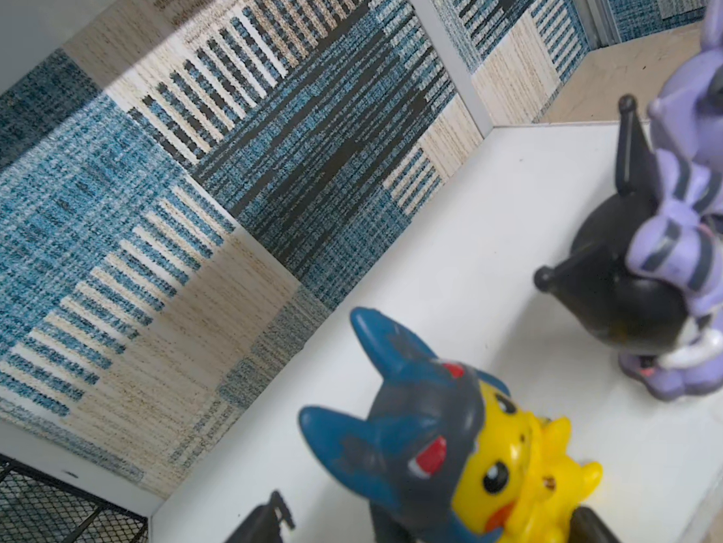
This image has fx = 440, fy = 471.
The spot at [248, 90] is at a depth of 436 mm.
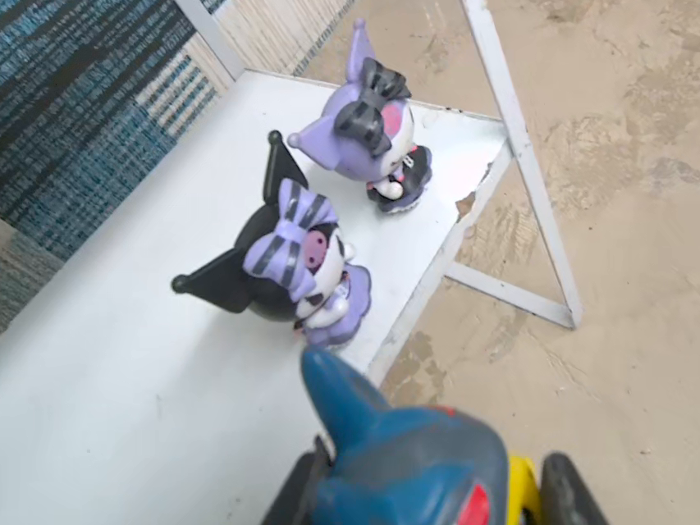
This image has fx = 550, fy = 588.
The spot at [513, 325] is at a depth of 356 mm.
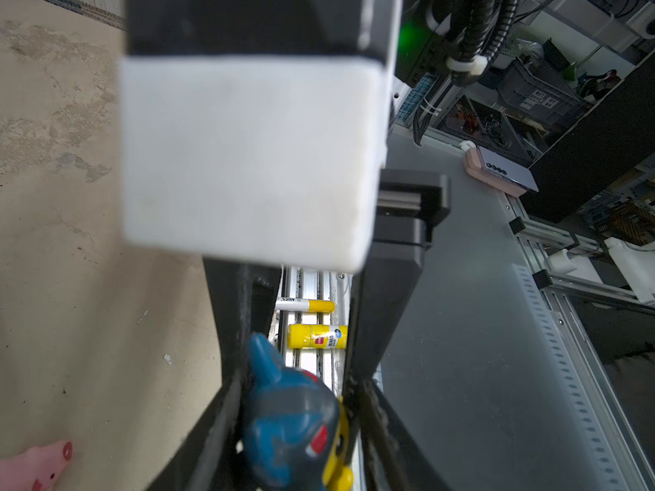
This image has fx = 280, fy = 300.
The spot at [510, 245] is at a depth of 619 mm.
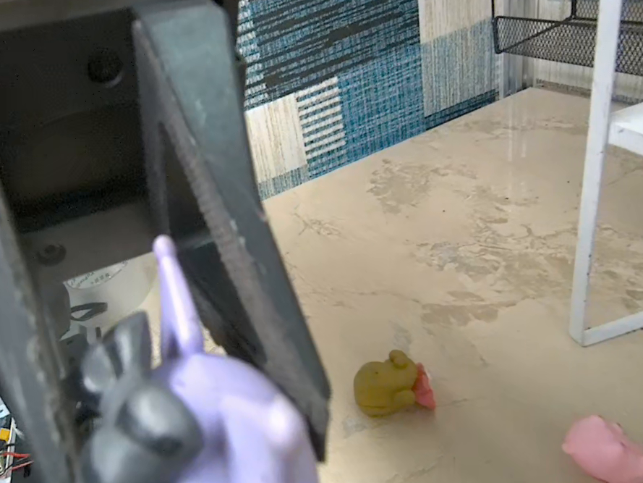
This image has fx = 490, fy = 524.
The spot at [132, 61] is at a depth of 102 mm.
